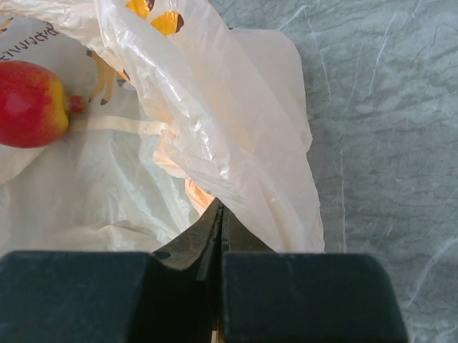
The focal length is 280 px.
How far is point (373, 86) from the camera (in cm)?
17.1
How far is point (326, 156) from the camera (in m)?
0.181
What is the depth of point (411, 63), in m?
0.162
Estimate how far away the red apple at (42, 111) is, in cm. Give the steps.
True span ≈ 6.9 cm
Endpoints: (42, 67), (42, 146)
Span in the image = 146 - 67 = 79 px
Distance from the camera = focal length × true span / span in the image = 280 × 6.9 / 79 = 24.5 cm
